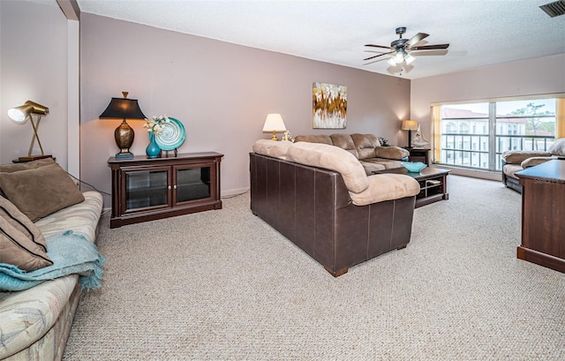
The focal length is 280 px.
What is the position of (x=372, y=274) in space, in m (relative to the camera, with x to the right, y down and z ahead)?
(0.68, 0.70, 2.12)

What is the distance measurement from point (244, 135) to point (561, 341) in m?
4.14

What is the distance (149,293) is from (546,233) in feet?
9.65

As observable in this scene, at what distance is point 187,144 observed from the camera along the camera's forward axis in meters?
4.12

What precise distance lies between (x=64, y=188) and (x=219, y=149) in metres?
2.28

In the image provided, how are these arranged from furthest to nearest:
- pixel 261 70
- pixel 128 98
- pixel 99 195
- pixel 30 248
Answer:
1. pixel 261 70
2. pixel 128 98
3. pixel 99 195
4. pixel 30 248

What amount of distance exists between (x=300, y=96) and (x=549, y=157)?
158 inches

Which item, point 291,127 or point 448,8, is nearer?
point 448,8

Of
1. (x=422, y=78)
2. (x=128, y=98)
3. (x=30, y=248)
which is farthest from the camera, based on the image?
(x=422, y=78)

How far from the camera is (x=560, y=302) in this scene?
1.73m

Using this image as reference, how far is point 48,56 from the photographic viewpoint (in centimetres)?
320

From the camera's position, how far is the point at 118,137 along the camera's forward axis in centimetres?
340

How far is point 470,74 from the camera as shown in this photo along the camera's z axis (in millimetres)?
6219

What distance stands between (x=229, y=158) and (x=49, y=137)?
7.42 feet

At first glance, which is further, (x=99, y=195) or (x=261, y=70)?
(x=261, y=70)

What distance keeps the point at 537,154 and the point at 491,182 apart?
48.3 inches

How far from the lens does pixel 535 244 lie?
2.23 meters

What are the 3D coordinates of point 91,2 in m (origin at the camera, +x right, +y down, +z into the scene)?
(-2.10, -1.96, 3.09)

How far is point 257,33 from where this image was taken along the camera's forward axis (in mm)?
3961

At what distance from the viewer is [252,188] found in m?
3.47

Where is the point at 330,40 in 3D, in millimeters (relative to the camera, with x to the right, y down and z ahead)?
(730, -2128, 4273)

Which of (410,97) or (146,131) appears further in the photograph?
(410,97)

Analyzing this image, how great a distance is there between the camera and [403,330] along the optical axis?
151 cm
